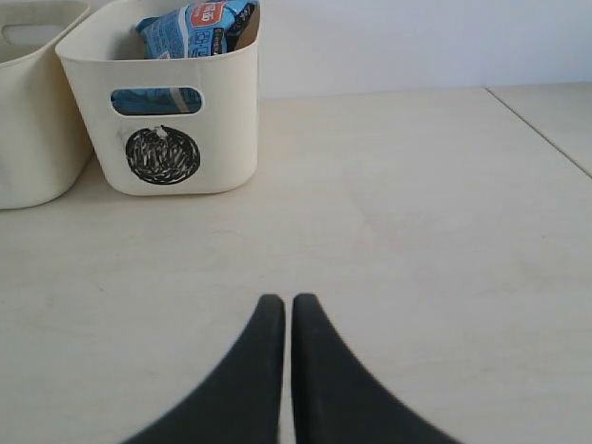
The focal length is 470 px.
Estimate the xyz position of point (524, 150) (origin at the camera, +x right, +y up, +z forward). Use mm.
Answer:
(262, 83, 540)

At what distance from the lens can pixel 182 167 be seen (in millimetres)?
447

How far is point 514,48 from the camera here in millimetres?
655

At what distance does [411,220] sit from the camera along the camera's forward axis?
1.437ft

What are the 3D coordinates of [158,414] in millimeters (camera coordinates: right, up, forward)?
(-83, -116, 291)

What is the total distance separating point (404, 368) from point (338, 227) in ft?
0.500

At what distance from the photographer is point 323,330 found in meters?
0.097

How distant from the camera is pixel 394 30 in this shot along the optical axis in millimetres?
626

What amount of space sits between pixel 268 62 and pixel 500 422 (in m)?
0.512

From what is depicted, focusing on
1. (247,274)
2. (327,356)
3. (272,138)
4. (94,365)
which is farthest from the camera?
(272,138)

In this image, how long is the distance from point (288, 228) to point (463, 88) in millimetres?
413

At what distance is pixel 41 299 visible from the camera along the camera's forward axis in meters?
0.366

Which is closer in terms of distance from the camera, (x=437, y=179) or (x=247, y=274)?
(x=247, y=274)

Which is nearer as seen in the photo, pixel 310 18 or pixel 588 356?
pixel 588 356

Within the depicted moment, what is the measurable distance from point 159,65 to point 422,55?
411 mm

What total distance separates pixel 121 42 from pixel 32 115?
0.183m

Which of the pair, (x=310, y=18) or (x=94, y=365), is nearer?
(x=94, y=365)

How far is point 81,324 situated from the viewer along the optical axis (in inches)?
13.66

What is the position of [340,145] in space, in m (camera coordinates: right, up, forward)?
(0.053, 0.091, 0.555)

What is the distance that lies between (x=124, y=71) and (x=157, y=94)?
1.73 inches

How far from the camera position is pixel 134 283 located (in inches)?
14.91

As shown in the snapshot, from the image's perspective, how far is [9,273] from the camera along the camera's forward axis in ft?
1.279

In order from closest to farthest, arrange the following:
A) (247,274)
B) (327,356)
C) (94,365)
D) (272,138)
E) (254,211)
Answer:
(327,356) → (94,365) → (247,274) → (254,211) → (272,138)
